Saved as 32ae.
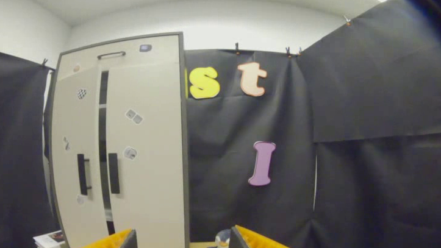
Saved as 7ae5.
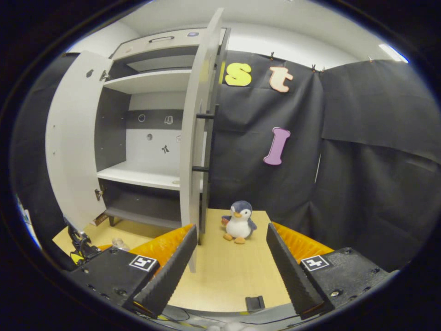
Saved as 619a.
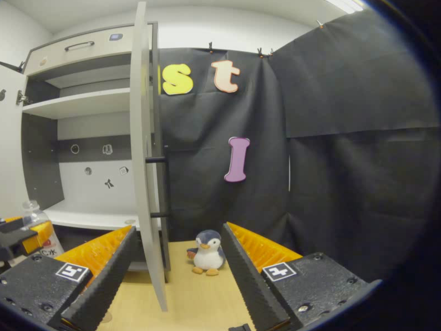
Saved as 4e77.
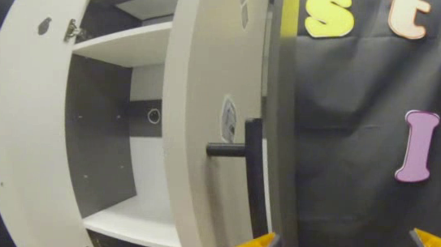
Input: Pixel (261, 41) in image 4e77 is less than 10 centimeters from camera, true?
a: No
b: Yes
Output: a: No
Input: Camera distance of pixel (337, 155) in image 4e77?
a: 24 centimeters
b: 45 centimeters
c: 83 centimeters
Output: c: 83 centimeters
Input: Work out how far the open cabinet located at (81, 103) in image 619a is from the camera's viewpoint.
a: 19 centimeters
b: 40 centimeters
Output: b: 40 centimeters
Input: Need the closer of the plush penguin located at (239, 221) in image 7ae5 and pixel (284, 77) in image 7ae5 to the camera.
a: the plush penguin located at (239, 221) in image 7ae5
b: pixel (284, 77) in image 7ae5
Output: a: the plush penguin located at (239, 221) in image 7ae5
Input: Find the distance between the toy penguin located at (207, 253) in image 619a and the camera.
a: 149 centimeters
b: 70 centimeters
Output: b: 70 centimeters
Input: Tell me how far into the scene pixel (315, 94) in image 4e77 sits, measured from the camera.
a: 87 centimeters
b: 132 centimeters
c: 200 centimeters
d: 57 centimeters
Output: a: 87 centimeters
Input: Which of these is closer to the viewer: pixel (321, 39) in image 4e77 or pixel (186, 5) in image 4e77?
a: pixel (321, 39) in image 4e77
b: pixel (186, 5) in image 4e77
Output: b: pixel (186, 5) in image 4e77
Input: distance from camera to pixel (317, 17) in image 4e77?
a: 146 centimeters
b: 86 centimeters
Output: b: 86 centimeters
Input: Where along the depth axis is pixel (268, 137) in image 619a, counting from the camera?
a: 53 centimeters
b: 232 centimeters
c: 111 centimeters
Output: c: 111 centimeters
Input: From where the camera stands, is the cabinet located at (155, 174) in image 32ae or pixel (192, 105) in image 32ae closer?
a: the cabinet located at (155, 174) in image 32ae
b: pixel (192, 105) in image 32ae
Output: a: the cabinet located at (155, 174) in image 32ae
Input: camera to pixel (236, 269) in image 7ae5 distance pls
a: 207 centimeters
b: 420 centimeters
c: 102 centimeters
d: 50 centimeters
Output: d: 50 centimeters
